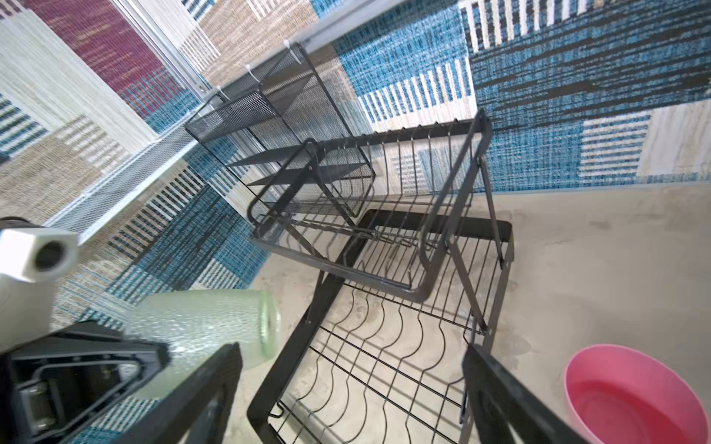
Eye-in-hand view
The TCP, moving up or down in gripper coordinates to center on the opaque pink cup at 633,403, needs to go 7.3 in down.
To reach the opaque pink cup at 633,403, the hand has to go right.
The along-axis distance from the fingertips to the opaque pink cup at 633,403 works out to 3.3 in.
